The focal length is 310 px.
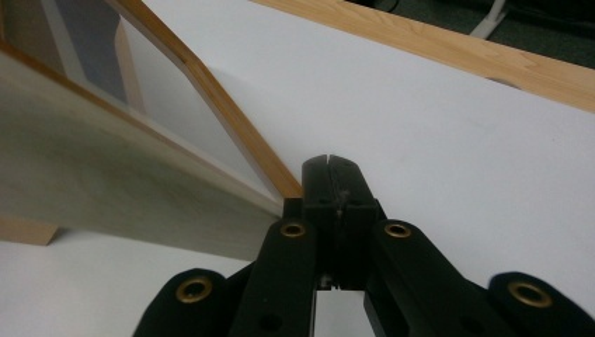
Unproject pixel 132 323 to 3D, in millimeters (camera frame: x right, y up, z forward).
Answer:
(-96, -91, 177)

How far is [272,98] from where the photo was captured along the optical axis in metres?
0.28

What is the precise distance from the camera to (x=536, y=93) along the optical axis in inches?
11.46

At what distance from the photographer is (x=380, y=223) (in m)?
0.08

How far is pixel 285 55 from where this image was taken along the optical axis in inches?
12.78

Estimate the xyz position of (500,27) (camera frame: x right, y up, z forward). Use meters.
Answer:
(0.919, 0.636, 1.369)

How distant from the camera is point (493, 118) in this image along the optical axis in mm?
251

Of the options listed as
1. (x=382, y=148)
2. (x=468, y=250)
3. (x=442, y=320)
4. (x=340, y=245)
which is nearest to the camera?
(x=442, y=320)

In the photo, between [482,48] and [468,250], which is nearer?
[468,250]

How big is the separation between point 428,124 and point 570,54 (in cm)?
146.3

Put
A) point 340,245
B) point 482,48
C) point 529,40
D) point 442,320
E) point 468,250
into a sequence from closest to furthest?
point 442,320
point 340,245
point 468,250
point 482,48
point 529,40

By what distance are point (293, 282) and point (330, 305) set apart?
0.13 m

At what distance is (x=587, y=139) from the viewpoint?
0.23m

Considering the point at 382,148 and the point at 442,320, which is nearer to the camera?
the point at 442,320

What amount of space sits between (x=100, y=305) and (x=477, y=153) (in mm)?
278

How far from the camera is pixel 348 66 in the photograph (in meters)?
0.31

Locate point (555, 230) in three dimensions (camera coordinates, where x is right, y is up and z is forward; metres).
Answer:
(0.163, -0.040, 0.191)

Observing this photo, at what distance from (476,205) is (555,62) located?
0.752 feet

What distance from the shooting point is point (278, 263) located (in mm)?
62

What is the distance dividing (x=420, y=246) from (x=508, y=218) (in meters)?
0.17

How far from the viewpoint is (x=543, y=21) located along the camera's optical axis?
136.9cm

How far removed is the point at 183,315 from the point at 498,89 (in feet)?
1.03

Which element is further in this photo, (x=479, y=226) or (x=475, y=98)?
(x=475, y=98)
